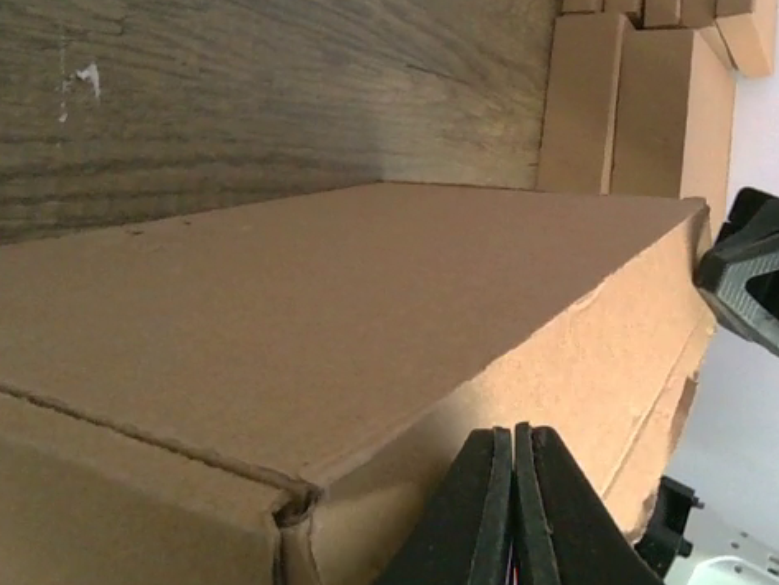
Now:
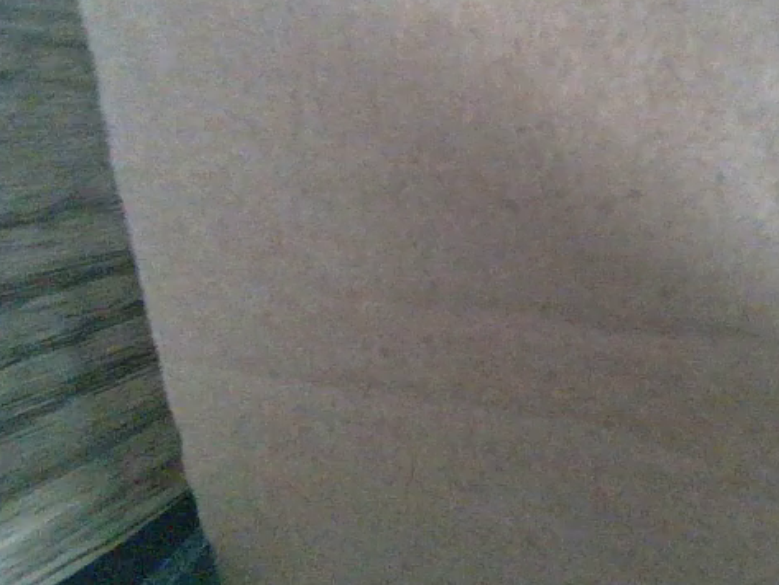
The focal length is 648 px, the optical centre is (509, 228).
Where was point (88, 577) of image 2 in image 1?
on the gripper
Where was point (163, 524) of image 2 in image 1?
on the gripper
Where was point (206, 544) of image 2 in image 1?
on the gripper
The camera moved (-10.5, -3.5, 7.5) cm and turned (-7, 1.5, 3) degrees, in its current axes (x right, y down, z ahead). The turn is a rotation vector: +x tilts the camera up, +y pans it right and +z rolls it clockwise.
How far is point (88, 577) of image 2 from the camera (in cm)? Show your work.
Same point in image 1: it moves with the camera, so can't triangulate
Depth by eye: about 5.5 cm
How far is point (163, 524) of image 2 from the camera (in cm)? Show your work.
Same point in image 1: it moves with the camera, so can't triangulate
Depth by eye: about 6.3 cm
